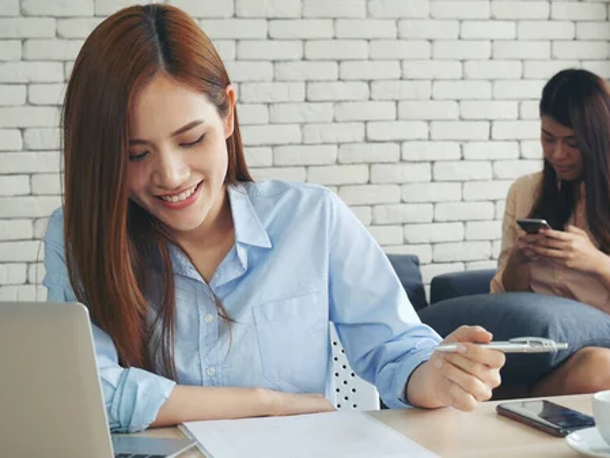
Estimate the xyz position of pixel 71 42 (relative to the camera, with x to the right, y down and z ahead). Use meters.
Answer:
(-0.75, -0.60, 3.60)

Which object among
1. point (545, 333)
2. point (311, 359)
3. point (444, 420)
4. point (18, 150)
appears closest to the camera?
point (444, 420)

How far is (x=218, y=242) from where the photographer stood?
194 centimetres

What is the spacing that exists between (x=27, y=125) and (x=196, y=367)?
1971mm

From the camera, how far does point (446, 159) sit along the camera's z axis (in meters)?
4.01

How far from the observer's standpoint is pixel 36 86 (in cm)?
359

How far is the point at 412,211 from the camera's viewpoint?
3979mm

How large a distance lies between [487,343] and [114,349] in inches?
23.0

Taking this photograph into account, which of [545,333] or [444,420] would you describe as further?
[545,333]

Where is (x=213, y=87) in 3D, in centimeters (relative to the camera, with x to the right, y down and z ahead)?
(-15, -23, 182)

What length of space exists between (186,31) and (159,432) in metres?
0.63

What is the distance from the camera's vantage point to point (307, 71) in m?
3.83

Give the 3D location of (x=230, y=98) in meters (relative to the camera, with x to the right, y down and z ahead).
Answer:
(-0.13, -0.22, 1.87)

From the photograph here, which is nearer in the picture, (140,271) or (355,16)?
(140,271)

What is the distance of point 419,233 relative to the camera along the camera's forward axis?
3996 millimetres

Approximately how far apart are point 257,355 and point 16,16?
2079 millimetres

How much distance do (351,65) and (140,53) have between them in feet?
7.33

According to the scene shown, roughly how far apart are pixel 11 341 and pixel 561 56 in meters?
3.30

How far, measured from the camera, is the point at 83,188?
5.68 ft

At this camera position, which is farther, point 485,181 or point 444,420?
point 485,181

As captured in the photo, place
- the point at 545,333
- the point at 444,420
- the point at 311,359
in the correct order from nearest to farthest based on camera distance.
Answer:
the point at 444,420 → the point at 311,359 → the point at 545,333

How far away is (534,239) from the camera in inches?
126

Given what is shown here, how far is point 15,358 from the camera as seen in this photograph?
114 centimetres
